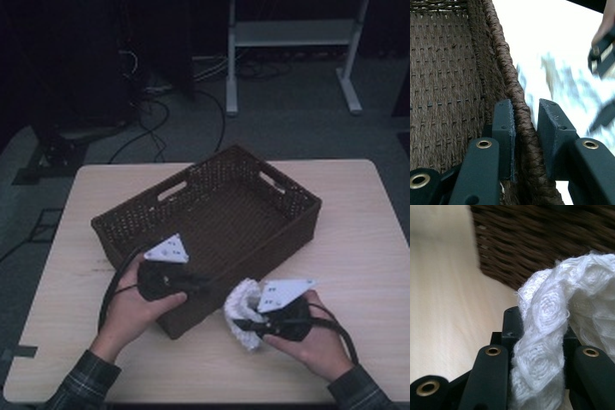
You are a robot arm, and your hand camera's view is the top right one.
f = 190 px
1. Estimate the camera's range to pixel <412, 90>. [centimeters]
21.4
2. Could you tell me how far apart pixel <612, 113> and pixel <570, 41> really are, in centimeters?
23.8
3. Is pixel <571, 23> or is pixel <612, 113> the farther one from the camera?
pixel <571, 23>
